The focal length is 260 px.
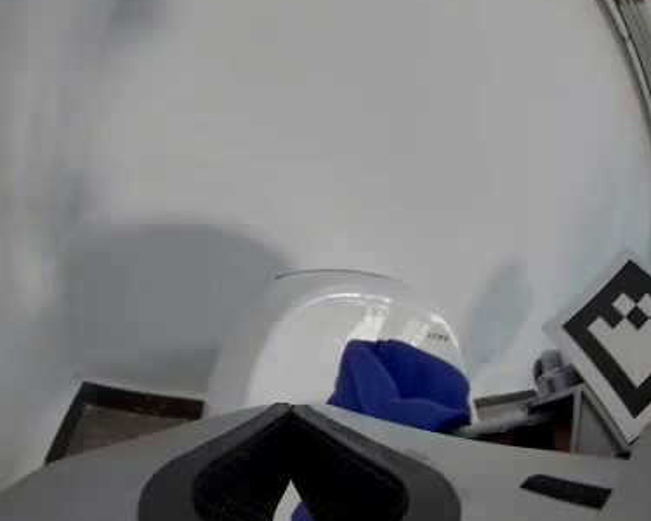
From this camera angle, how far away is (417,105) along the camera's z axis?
611 millimetres

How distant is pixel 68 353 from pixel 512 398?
219.1 cm

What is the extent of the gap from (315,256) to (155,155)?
422 millimetres

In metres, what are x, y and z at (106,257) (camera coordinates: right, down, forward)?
(-0.476, -0.013, 0.456)

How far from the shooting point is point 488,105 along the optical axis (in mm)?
691

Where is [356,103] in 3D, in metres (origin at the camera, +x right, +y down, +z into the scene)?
(0.079, -0.357, 0.558)

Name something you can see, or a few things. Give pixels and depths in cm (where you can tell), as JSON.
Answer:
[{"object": "cloth", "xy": [401, 381]}, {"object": "lid", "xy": [304, 341], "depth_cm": 30.2}]

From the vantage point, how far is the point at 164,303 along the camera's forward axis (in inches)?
20.94

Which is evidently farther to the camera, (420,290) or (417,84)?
(420,290)

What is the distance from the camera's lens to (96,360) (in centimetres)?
49.6

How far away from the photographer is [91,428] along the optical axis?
1.492 feet

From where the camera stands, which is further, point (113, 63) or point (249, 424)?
point (113, 63)

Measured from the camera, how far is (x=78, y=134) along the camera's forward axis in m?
0.360

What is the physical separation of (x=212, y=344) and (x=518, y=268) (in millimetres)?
1154

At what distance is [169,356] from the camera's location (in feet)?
1.874

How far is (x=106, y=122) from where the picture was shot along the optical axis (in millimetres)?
382

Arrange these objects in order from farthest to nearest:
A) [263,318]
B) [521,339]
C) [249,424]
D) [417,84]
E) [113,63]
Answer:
1. [521,339]
2. [417,84]
3. [113,63]
4. [263,318]
5. [249,424]

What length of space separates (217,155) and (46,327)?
0.533 meters
